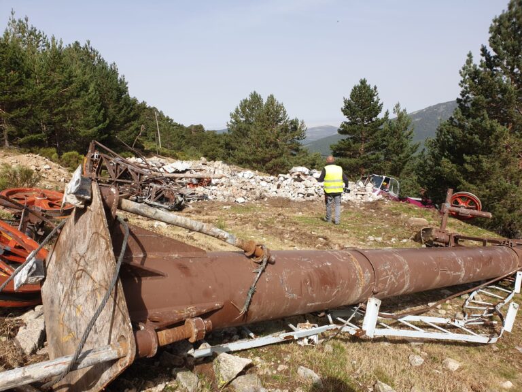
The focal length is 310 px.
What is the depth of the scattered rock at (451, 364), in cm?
320.3
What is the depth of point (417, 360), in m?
3.214
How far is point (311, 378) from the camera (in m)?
2.660
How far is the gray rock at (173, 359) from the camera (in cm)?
249.2
